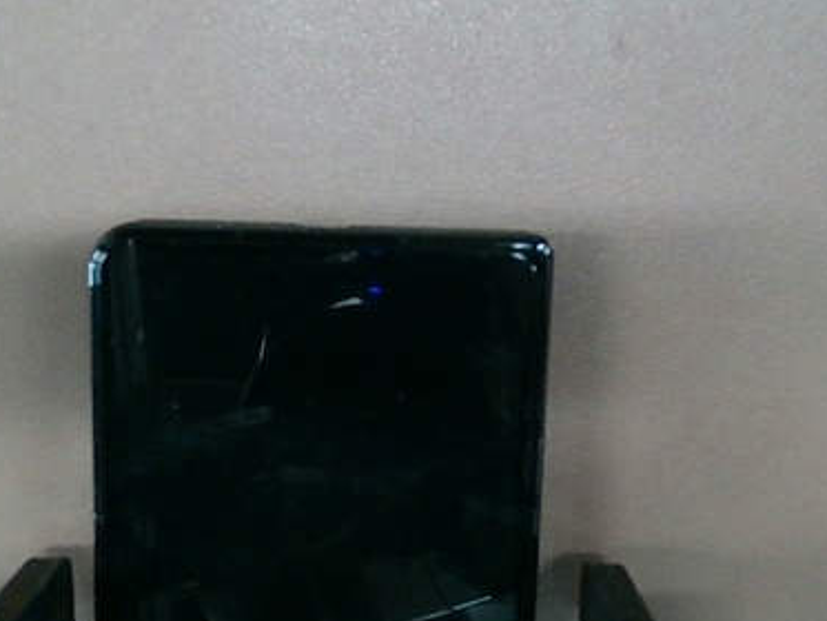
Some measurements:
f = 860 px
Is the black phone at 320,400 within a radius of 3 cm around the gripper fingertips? No.
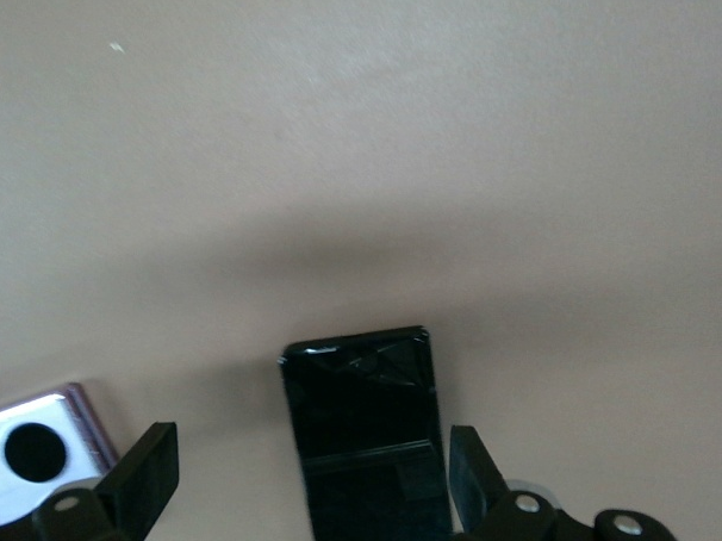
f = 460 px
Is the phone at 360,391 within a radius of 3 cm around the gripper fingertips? No.
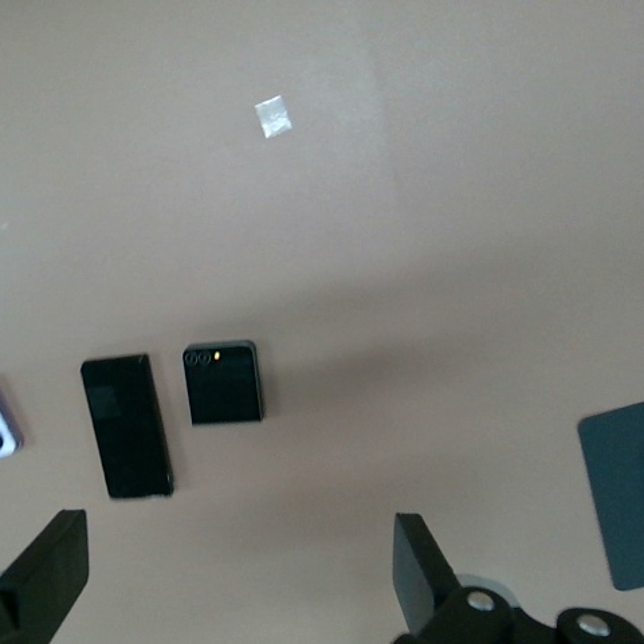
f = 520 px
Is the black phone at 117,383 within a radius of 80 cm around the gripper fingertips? Yes.
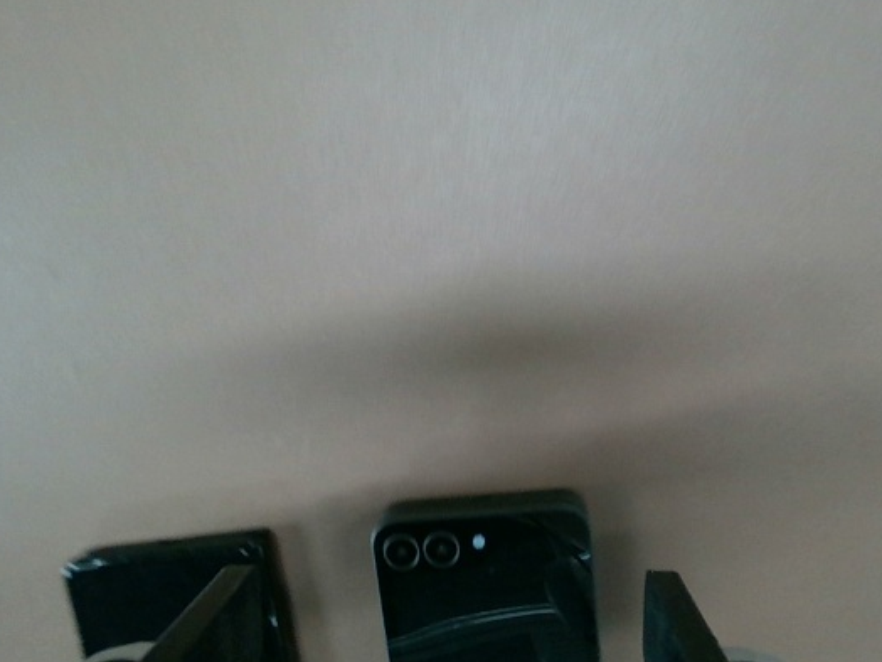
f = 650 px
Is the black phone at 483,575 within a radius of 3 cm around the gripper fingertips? No.
